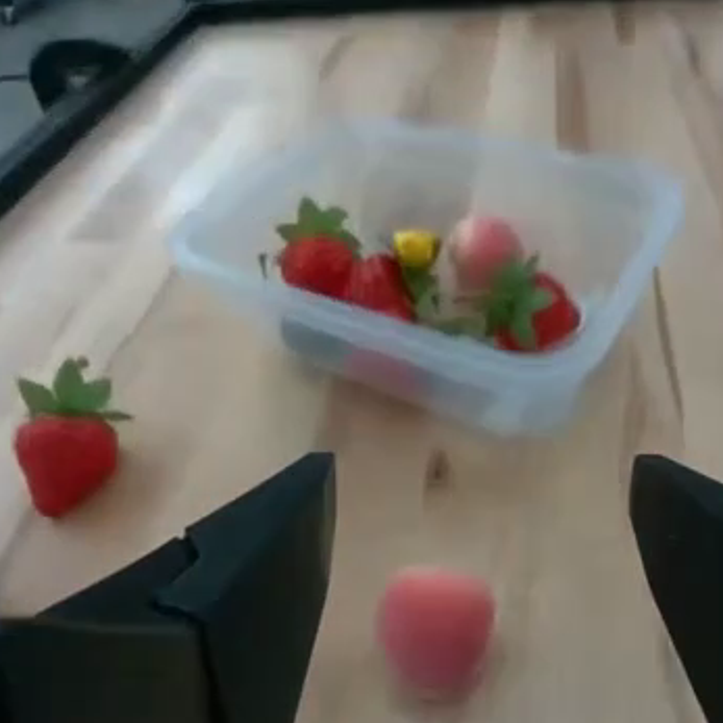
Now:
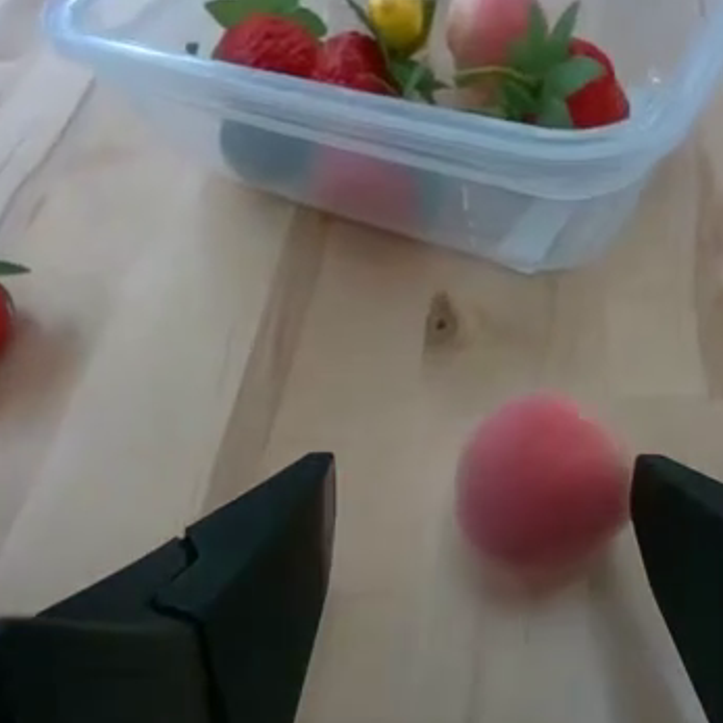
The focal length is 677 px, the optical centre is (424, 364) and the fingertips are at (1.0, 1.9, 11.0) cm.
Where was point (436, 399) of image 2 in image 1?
[431, 528]
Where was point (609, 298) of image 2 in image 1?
[561, 459]
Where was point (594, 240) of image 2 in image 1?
[550, 416]
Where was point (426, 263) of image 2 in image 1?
[427, 426]
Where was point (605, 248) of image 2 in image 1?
[558, 423]
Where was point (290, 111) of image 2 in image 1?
[331, 322]
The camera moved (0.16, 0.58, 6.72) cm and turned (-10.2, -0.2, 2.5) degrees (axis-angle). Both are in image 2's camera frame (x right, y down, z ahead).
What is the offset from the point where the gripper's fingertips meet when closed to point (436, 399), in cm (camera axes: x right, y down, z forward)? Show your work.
In image 1: (431, 528)
Lens distortion: small
Corrected for the turn = (431, 528) rotated by (10.2, 0.2, -2.5) degrees = (438, 404)
Parallax in y = 404 − 399 = 5 px, too small to triangulate
Depth ≈ 16.2 cm
Right of the camera = (x − centre x) × depth ÷ focal length = (436 − 424) × 16.2 ÷ 677 = 0.3 cm
Down from the camera = (y − centre y) × depth ÷ focal length = (399 − 364) × 16.2 ÷ 677 = 0.8 cm
From the fingertips = (right, down, depth) − fingertips = (0.3, 0.8, 16.2) − (1.0, 1.9, 11.0) = (-0.7, -1.1, 5.2) cm
Between the fingers? no
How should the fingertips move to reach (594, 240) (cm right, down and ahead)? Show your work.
In image 1: (550, 416)
Lens distortion: small
Corrected for the turn = (550, 416) rotated by (10.2, 0.2, -2.5) degrees = (552, 290)
Parallax in y = 290 − 240 = 50 px
Pixels from centre = 290 − 364 = -74 px
Depth = (focal length × move down − pixels from centre × move ahead) ÷ parallax = (677 × 0.58 − (-74) × 6.72) ÷ 50 = (392.66 − (-497.28)) ÷ 50 = 889.94 ÷ 50 = 17.8 cm
Right of the camera = (x − centre x) × depth ÷ focal length = (594 − 424) × 17.8 ÷ 677 = 4.5 cm
Down from the camera = (y − centre y) × depth ÷ focal length = (240 − 364) × 17.8 ÷ 677 = -3.3 cm
From the fingertips = (right, down, depth) − fingertips = (4.5, -3.3, 17.8) − (1.0, 1.9, 11.0) = (3.5, -5.2, 6.8) cm
Between the fingers? no
